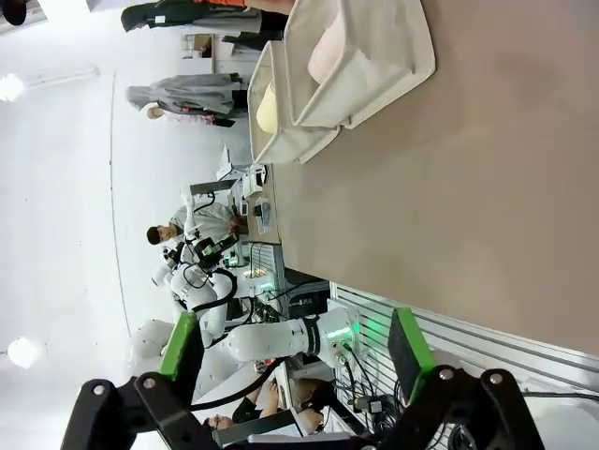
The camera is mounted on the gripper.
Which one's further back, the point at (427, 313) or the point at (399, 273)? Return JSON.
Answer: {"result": "point at (427, 313)"}
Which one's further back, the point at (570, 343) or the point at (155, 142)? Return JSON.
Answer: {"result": "point at (155, 142)"}
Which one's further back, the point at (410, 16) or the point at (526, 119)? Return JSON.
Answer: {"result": "point at (410, 16)"}
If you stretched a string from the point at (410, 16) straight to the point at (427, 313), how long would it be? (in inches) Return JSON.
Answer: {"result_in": 22.6}
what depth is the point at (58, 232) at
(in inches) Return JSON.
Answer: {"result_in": 159.1}
